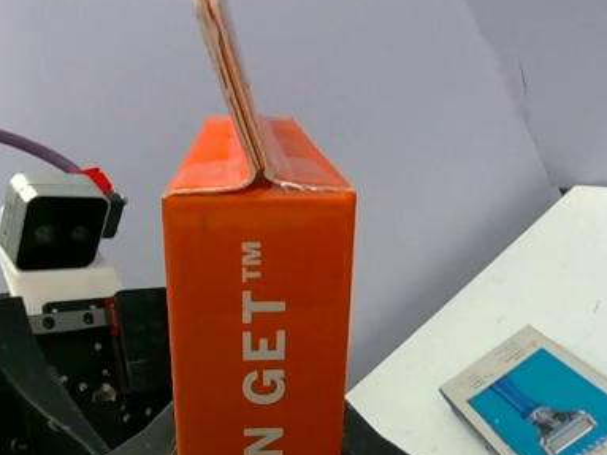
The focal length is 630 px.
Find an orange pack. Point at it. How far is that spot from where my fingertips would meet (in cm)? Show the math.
Where the fingertips would meet: pixel (250, 387), depth ≈ 14.9 cm
Orange pack: pixel (257, 206), depth ≈ 7.7 cm
Ahead = object depth − fingertip depth = 7.7 − 14.9 = -7.2 cm
Right of the fingertips ≈ 0.2 cm
Down from the fingertips ≈ -3.1 cm
Total distance = √(ahead² + right² + down²) = √((-7.2)² + 0.2² + (-3.1)²) = 7.8 cm
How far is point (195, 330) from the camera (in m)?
0.08
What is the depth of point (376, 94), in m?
0.76
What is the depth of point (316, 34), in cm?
72.0
